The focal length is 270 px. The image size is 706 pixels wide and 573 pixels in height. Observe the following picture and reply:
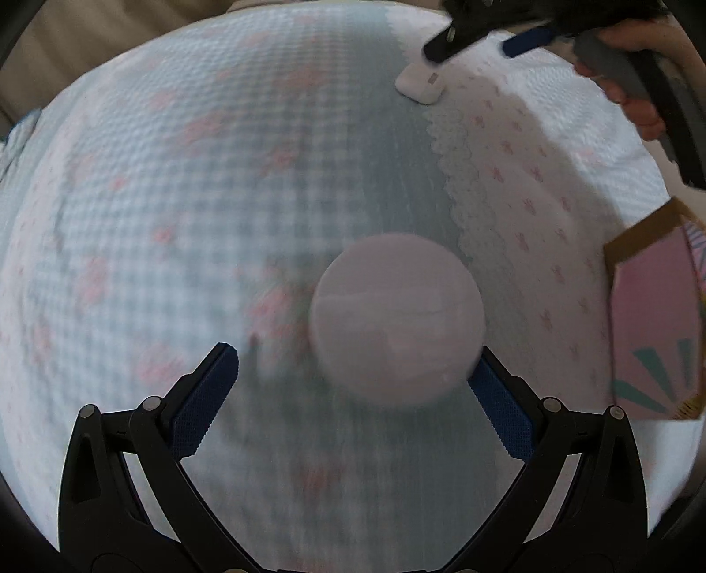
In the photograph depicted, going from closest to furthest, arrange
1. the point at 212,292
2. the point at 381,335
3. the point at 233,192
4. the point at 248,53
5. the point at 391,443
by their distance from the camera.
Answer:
the point at 381,335, the point at 391,443, the point at 212,292, the point at 233,192, the point at 248,53

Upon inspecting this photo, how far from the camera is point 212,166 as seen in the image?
0.582ft

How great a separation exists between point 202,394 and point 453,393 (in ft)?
0.415

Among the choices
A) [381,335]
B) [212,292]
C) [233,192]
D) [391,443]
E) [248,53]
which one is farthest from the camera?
[248,53]

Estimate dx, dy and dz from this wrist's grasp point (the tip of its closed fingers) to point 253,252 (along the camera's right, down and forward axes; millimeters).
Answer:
(-59, -49, 25)

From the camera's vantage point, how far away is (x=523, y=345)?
5.74 inches

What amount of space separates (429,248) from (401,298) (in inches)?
0.96

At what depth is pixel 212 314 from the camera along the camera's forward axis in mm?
141

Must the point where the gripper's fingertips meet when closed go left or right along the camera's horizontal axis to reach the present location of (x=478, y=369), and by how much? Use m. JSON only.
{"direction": "right", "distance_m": 0.053}

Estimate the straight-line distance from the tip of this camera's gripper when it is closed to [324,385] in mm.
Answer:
27

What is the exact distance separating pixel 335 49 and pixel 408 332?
13.66 inches

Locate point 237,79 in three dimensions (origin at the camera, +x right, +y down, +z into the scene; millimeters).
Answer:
(-127, -219, 223)

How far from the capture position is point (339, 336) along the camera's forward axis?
9.7 cm

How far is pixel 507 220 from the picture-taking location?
17.7 centimetres

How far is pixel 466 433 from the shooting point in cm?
12.7

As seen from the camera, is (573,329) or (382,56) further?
(382,56)

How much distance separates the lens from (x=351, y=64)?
0.239 metres

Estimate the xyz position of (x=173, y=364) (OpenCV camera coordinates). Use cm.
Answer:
(-10.6, 5.3, 12.9)

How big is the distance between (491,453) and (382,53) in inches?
16.26

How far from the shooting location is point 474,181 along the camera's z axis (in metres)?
0.186

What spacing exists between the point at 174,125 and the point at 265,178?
0.143 m

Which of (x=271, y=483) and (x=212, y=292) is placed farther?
(x=212, y=292)

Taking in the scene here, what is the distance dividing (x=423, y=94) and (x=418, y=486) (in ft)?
1.039

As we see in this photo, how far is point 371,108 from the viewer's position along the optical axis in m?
0.208

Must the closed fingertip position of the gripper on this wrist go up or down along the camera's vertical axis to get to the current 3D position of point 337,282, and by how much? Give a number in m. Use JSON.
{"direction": "up", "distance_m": 0.032}

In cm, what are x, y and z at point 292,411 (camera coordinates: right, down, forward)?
(-3.1, 7.1, 12.7)

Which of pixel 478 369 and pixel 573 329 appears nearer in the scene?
pixel 478 369
